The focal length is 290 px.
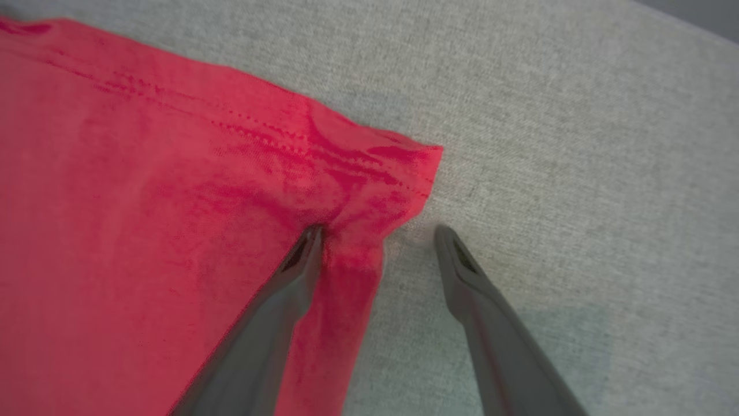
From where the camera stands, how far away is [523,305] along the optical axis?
0.313ft

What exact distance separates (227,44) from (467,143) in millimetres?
79

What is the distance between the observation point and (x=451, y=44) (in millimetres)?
88

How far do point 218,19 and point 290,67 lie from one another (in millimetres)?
25

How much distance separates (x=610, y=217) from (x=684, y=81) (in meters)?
0.05

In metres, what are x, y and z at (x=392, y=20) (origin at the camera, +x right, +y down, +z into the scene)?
(0.007, -0.057, 0.087)

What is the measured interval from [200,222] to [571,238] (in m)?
0.12

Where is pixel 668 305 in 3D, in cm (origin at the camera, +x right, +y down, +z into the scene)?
(10.3, 3.4, 9.3)

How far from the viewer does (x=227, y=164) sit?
9.3cm

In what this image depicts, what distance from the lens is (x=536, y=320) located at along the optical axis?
0.10 m

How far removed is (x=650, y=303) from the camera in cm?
9.3

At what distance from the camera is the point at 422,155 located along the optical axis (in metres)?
0.09

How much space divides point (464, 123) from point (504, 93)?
1.6 cm

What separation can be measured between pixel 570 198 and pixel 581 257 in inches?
0.80

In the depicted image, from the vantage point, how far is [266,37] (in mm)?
85

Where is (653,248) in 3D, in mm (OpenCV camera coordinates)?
(95, 14, 92)

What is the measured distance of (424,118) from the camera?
0.09 m

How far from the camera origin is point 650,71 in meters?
0.09
